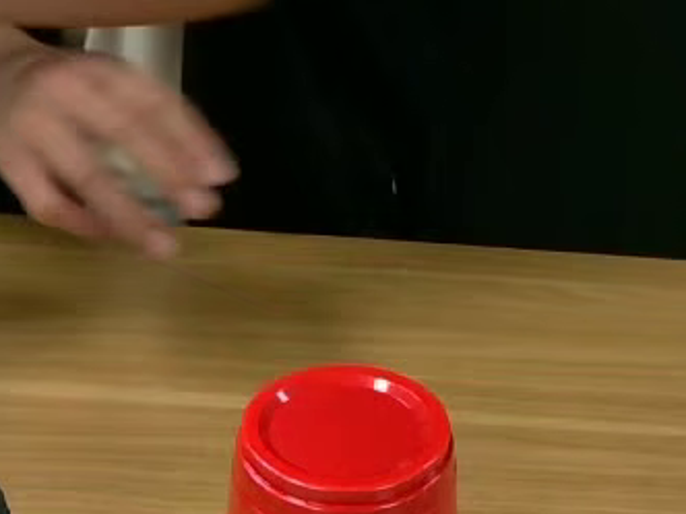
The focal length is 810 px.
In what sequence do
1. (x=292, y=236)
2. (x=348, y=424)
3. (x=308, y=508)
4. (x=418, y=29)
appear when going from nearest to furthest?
(x=308, y=508), (x=348, y=424), (x=292, y=236), (x=418, y=29)

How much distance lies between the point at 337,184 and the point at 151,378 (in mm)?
299

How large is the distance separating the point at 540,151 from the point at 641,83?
11.6 centimetres

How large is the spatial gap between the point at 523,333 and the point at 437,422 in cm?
29.1

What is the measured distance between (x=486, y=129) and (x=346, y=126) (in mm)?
156

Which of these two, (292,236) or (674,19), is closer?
(292,236)

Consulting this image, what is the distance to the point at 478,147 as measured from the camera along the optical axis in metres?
0.77

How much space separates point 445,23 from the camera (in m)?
0.72

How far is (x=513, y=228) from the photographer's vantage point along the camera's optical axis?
2.649 feet

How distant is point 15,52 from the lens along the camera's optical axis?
45.4 centimetres

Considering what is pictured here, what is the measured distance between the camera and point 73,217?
1.452ft

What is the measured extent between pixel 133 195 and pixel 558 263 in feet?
1.09

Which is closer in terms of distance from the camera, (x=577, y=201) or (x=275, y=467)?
(x=275, y=467)

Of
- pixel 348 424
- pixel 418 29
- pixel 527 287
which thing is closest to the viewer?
pixel 348 424

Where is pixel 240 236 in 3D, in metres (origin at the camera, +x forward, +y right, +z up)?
(0.643, -0.080, 0.017)

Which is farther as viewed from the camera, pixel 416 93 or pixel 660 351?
pixel 416 93

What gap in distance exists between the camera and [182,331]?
0.51 metres

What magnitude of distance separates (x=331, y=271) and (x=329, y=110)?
162mm

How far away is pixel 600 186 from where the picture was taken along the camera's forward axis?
791 millimetres

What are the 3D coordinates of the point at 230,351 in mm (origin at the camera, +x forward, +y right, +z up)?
(489, -67, -57)

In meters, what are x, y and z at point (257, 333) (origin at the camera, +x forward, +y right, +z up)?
(0.507, -0.053, -0.047)

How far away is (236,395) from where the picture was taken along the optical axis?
0.45 meters

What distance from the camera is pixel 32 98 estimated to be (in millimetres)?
437
